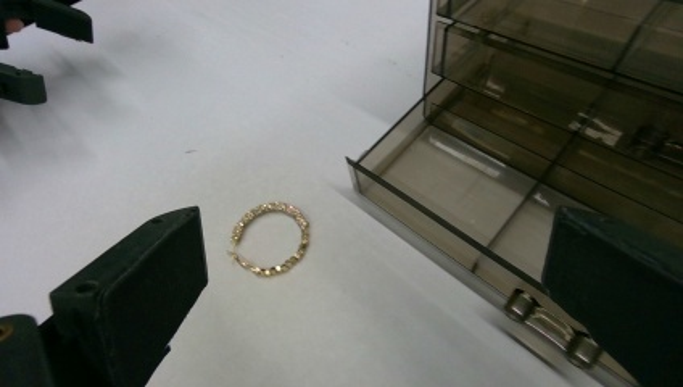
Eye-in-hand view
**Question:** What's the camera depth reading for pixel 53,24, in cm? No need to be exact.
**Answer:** 29 cm

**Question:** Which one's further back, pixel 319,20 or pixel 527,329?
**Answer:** pixel 319,20

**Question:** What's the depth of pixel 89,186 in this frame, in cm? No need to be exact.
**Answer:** 24 cm

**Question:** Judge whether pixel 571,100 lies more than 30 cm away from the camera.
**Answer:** no

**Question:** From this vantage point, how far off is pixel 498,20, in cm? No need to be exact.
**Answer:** 15 cm

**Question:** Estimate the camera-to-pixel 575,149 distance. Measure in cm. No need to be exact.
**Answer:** 16 cm

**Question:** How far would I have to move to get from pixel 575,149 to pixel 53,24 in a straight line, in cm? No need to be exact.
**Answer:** 39 cm

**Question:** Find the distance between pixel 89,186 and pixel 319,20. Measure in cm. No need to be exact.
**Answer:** 23 cm

